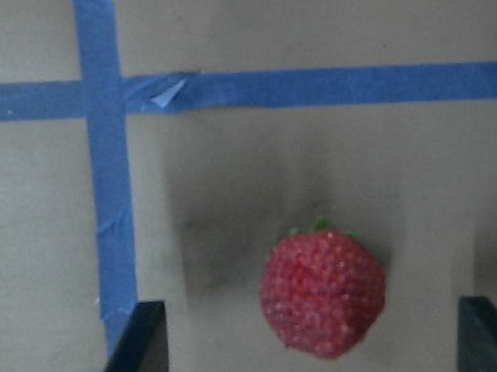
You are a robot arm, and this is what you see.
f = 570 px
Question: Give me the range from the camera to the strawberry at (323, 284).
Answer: 139 mm

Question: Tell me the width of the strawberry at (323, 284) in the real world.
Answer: 30 mm

